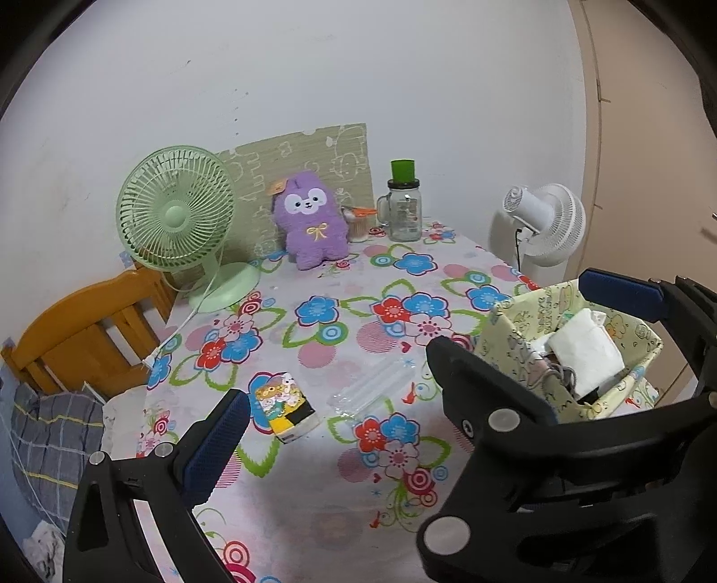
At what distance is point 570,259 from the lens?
3.649 feet

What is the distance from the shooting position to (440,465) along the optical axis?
0.24m

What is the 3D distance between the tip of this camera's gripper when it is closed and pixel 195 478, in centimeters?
8.7

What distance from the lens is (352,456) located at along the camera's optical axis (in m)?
0.26

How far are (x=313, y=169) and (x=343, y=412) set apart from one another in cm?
55.6

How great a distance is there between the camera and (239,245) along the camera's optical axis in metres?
0.63

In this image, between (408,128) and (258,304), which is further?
(408,128)

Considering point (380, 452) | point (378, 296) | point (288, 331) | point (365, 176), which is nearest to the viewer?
point (380, 452)

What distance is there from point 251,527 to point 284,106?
2.438ft

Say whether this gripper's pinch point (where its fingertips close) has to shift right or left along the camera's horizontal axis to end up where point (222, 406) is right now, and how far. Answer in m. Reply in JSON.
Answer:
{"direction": "left", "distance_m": 0.054}

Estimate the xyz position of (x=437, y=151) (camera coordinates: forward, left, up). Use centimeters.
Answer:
(66.8, -21.6, 46.0)

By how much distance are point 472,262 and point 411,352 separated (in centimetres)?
28.2

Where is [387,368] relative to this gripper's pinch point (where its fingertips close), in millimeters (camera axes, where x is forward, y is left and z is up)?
(218, -34, -36)

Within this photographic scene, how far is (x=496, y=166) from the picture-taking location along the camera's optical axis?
2.458 feet

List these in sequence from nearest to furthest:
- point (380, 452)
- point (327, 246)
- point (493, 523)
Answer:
1. point (493, 523)
2. point (380, 452)
3. point (327, 246)

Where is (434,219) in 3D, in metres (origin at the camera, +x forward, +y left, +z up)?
(0.738, -0.207, 0.269)

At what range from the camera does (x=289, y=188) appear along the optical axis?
55.8 cm

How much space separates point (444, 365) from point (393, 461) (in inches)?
8.37

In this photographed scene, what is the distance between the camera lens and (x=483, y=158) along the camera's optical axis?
0.72m

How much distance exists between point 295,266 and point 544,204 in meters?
0.77

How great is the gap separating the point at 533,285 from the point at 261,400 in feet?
1.62

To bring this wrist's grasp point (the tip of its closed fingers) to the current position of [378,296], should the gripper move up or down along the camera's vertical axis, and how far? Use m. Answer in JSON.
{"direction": "up", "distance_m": 0.064}

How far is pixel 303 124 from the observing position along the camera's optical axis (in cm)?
52.3

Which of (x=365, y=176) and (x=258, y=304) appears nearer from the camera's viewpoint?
(x=258, y=304)

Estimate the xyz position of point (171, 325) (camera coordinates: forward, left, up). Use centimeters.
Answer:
(47.9, 39.8, -2.6)

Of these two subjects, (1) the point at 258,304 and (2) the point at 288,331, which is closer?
(2) the point at 288,331

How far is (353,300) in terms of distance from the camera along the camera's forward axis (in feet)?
1.55
